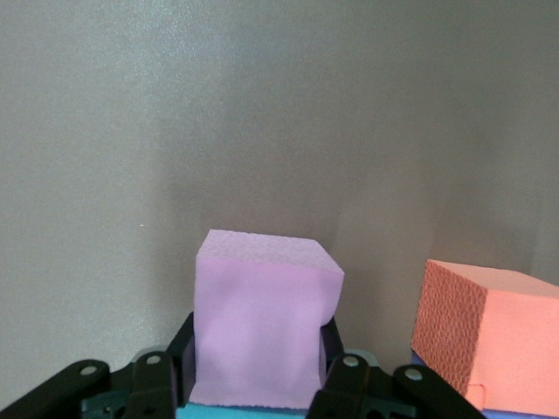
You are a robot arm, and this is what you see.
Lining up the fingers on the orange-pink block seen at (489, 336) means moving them 4.3 inches to the right and 0.2 inches up.
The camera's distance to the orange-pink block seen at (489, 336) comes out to 6.2 inches.
